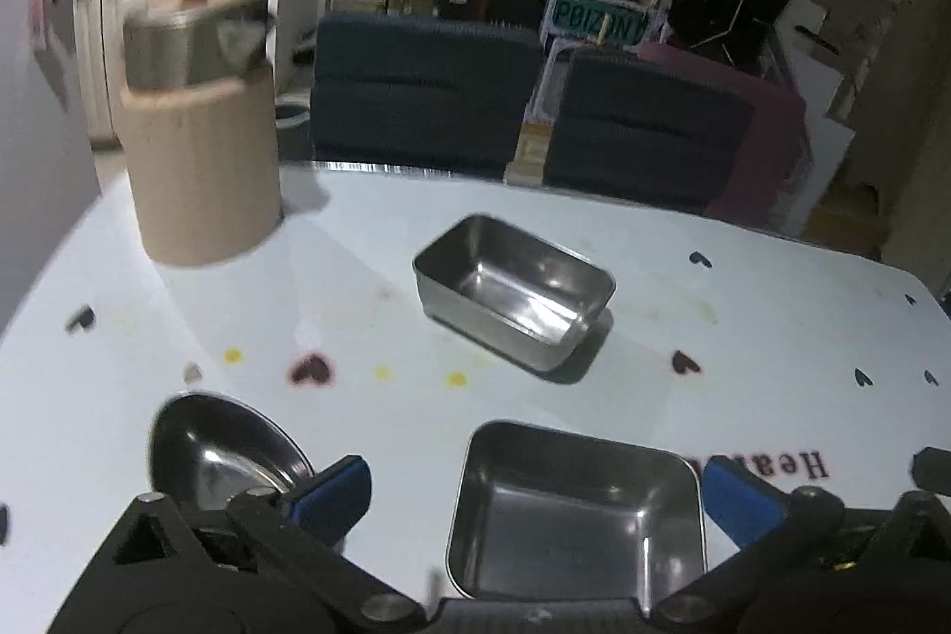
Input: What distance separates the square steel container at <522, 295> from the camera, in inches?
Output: ~16.1 inches
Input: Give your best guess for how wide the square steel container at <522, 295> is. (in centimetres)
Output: ~13.1 centimetres
